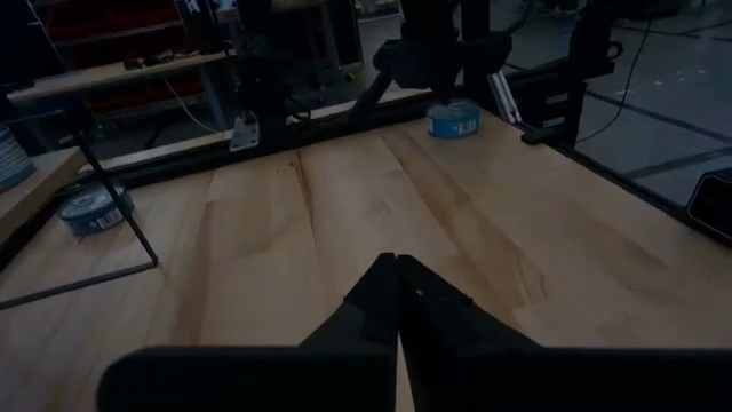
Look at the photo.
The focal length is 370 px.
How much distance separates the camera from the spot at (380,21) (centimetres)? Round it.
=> Around 403 centimetres
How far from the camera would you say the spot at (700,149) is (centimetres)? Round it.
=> Around 181 centimetres
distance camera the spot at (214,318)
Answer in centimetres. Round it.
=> Around 33 centimetres
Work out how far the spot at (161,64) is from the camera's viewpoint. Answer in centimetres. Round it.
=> Around 240 centimetres
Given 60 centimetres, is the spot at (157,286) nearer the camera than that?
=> Yes
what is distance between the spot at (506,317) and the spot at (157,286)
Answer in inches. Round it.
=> Around 13 inches
